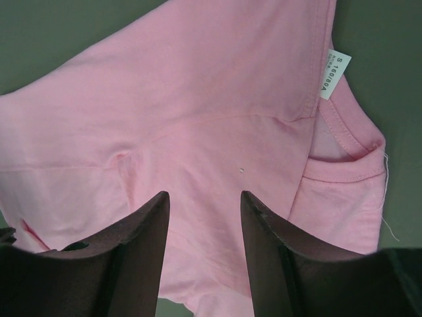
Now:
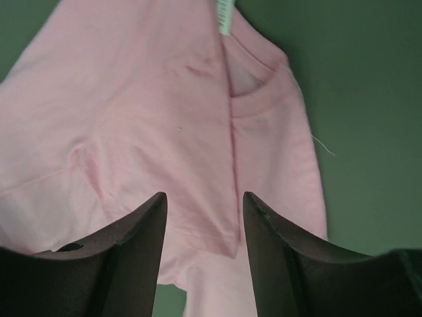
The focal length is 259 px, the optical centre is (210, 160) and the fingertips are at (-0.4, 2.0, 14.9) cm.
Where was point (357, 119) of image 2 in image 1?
out of view
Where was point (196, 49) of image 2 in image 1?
[291, 104]
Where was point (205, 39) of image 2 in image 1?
[303, 98]
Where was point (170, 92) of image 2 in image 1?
[245, 134]
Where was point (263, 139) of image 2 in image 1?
[330, 208]
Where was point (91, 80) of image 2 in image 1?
[158, 94]
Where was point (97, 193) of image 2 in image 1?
[129, 200]
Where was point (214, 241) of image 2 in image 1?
[243, 282]
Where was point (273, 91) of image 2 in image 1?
[359, 169]
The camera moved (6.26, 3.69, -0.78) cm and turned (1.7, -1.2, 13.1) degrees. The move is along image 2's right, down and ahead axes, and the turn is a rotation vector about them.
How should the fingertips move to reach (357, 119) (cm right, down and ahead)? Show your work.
Match in image 1: out of view, so can't triangulate
Estimated depth ≈ 18.1 cm
Right of the camera = (x − centre x) × depth ÷ focal length = (357 − 210) × 18.1 ÷ 259 = 10.3 cm
Down from the camera = (y − centre y) × depth ÷ focal length = (119 − 160) × 18.1 ÷ 259 = -2.9 cm
Offset = (right, down, depth) − fingertips = (10.3, -2.9, 18.1) − (-0.4, 2.0, 14.9) = (10.7, -4.9, 3.2) cm
Between the fingers? no
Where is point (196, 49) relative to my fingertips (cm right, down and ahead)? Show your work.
Match in image 1: (291, 104)
Lens distortion: small
Without the rotation = (291, 104) rotated by (-1.7, 1.2, -13.1) degrees = (282, 94)
Parallax in x = 282 − 196 = 86 px
Pixels from centre = 282 − 210 = 72 px
Depth = (focal length × move right − pixels from centre × move ahead) ÷ parallax = (259 × 6.26 − 72 × (-0.78)) ÷ 86 = (1621.34 − (-56.16)) ÷ 86 = 1677.5 ÷ 86 = 19.5 cm
Right of the camera = (x − centre x) × depth ÷ focal length = (196 − 210) × 19.5 ÷ 259 = -1.1 cm
Down from the camera = (y − centre y) × depth ÷ focal length = (49 − 160) × 19.5 ÷ 259 = -8.4 cm
Offset = (right, down, depth) − fingertips = (-1.1, -8.4, 19.5) − (-0.4, 2.0, 14.9) = (-0.7, -10.4, 4.6) cm
Between the fingers? no
